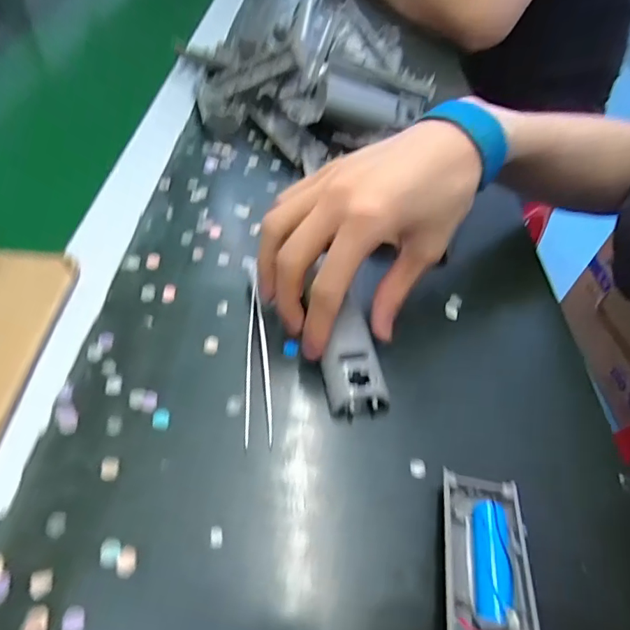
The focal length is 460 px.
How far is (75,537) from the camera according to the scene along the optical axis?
197mm

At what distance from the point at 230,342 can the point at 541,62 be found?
736 millimetres

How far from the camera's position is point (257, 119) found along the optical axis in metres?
0.43

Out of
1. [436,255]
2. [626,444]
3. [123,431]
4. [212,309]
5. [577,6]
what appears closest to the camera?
[123,431]

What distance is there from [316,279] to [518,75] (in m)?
0.68

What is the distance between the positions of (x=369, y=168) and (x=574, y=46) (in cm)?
71.9

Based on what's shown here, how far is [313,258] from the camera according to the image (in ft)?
0.83

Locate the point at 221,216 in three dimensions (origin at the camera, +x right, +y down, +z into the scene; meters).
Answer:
(-0.070, -0.074, 0.353)

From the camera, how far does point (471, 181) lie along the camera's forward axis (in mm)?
250

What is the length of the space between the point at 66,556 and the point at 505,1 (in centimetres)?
84.7

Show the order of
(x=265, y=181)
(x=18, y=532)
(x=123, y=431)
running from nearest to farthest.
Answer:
(x=18, y=532)
(x=123, y=431)
(x=265, y=181)

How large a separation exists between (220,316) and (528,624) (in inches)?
8.54

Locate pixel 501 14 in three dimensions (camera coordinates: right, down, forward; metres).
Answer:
(0.289, -0.465, 0.737)

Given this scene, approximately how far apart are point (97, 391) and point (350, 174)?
17.6 centimetres

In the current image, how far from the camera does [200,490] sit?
216 mm

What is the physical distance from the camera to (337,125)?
0.42 meters

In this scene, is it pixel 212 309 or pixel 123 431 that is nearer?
pixel 123 431

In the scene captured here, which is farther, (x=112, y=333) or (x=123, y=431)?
(x=112, y=333)

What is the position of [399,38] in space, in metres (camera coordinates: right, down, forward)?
(0.103, -0.338, 0.583)

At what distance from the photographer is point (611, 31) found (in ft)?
2.54

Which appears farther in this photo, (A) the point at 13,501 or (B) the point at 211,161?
(B) the point at 211,161

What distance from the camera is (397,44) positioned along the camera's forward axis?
58.4 centimetres

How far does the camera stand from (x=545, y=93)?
80.7cm
